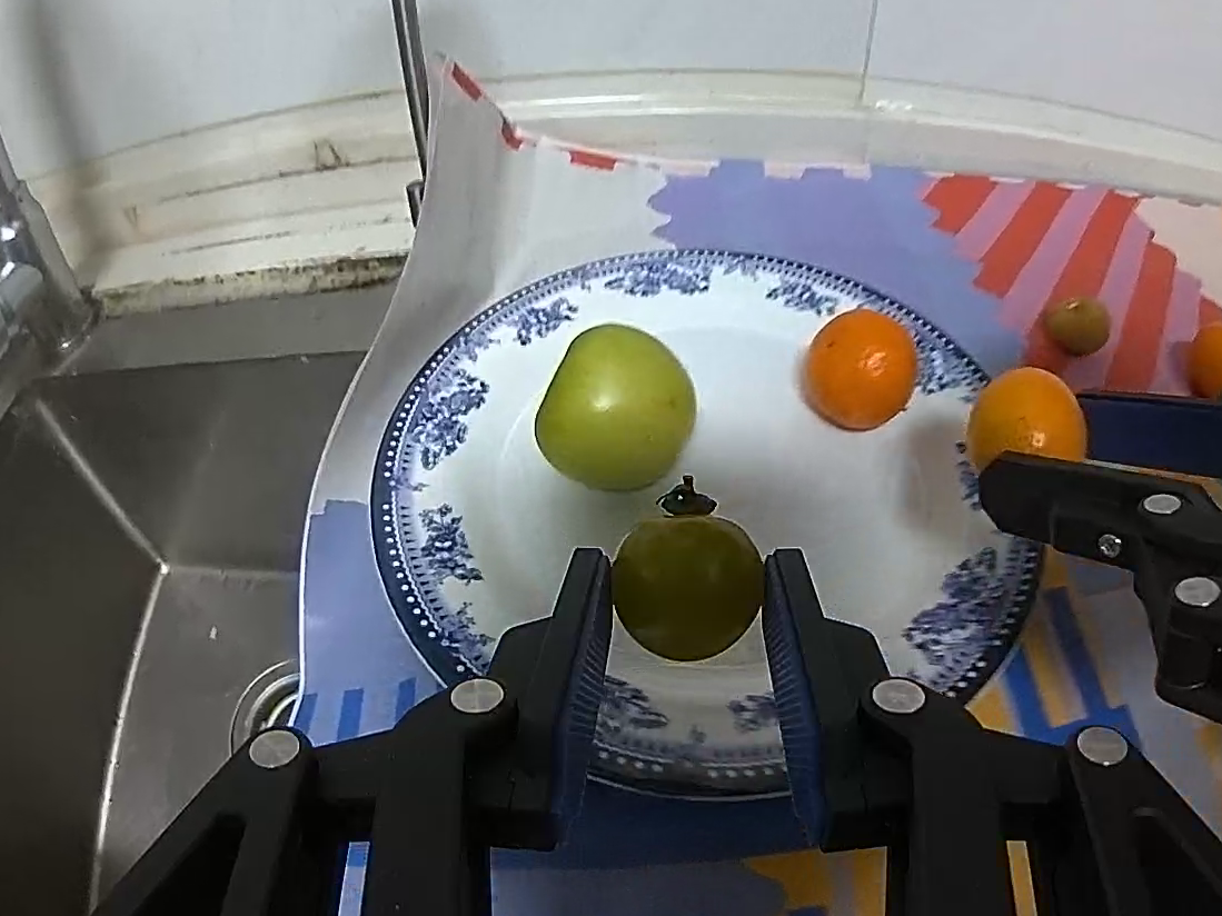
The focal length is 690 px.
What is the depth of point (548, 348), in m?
0.259
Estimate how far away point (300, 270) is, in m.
0.321
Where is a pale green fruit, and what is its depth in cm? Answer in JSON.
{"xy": [616, 415], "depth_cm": 19.1}
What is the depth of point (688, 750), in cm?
15.0
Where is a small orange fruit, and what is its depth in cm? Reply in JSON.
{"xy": [863, 355], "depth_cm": 22.1}
